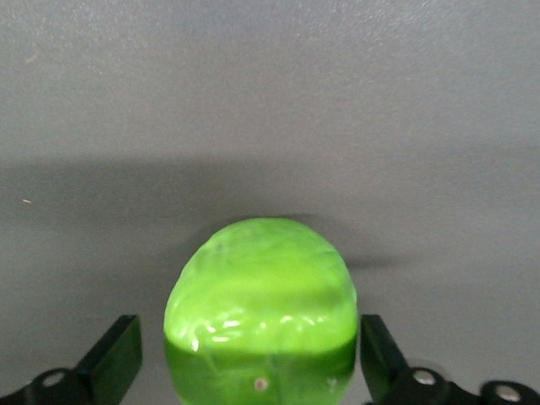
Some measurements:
Is pixel (381, 155) more remote from the camera than the apple at pixel (261, 292)? Answer: Yes
Is pixel (41, 188) more remote from the camera than pixel (369, 397)? Answer: No
Is pixel (44, 90) more remote from the camera than pixel (274, 358)? Answer: Yes
How far apart are pixel (44, 90) and the apple at pixel (261, 292) in real space, point to point? Answer: 118 millimetres
Camera distance of pixel (125, 10)? Answer: 144 millimetres
